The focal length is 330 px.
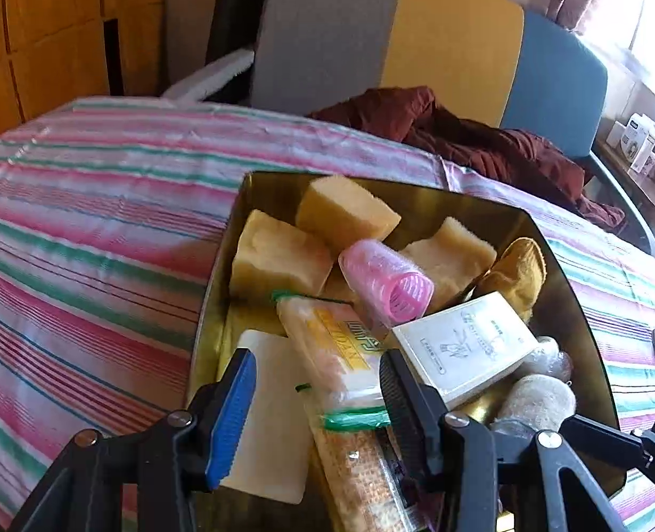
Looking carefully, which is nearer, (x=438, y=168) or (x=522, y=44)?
(x=438, y=168)

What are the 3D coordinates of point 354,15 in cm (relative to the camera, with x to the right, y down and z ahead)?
(8.1, -69.7, 71.6)

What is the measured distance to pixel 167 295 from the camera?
0.233m

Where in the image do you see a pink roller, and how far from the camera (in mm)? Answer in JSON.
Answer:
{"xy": [386, 281], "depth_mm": 185}

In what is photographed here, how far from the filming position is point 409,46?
744 millimetres

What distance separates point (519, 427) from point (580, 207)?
0.595 m

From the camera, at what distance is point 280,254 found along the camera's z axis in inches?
8.92

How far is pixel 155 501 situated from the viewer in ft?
0.153

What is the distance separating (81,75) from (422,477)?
1.147 m

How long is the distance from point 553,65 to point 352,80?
2.112 feet

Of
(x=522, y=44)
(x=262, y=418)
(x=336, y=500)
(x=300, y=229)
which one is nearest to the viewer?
(x=336, y=500)

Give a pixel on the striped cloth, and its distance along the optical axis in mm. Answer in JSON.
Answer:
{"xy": [58, 244], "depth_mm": 246}

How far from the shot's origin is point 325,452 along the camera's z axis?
14.1cm

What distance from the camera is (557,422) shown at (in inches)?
5.85

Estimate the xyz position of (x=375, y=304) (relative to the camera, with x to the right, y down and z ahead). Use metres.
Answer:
(0.028, 0.022, 0.187)

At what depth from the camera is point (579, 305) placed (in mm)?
210

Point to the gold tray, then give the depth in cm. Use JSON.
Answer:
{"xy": [431, 201], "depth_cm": 28.6}

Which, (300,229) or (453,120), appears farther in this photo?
(453,120)

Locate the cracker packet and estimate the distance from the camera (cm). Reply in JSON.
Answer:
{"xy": [341, 355], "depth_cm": 16.4}

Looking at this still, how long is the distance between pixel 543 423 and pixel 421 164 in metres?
0.354

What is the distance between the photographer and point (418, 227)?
0.304 metres
